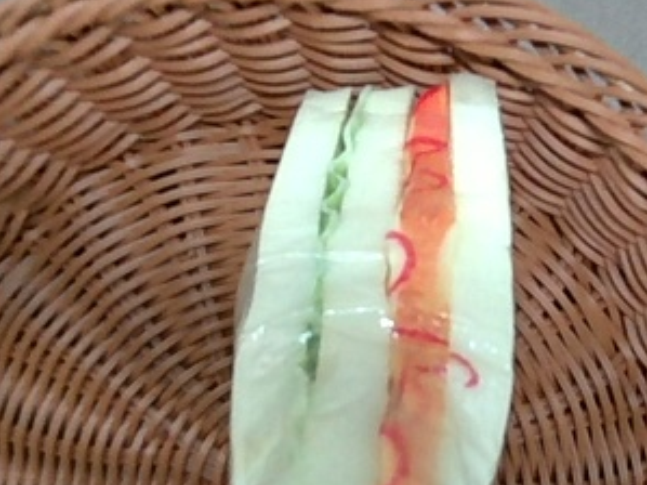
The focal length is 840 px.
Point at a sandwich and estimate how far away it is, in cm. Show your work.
Location: (377, 330)
Endpoints: (230, 428), (505, 428)
Apparent size = 505 - 230 = 275 px
True size ≈ 4.7 cm
Depth = focal length * true size / apparent size = 840 * 4.7 / 275 = 14.4 cm
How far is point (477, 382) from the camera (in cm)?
14.6
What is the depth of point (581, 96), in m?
0.195
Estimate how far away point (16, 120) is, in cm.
21.6
